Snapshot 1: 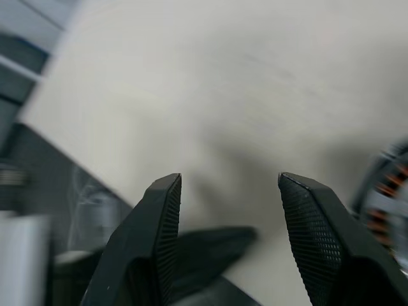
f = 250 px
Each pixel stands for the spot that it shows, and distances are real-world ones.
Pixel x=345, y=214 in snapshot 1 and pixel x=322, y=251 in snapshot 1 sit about 1.1 centimetres from each other.
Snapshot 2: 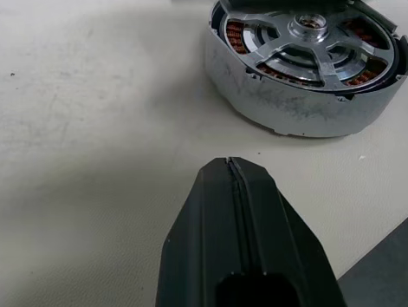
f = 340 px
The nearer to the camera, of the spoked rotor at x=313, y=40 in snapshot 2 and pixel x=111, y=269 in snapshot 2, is pixel x=111, y=269 in snapshot 2.
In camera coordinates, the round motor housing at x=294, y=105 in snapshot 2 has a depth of 12.7 centimetres.
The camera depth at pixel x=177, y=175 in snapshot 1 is 9.4 centimetres.
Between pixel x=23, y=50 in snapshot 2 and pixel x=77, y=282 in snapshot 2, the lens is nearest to pixel x=77, y=282 in snapshot 2.
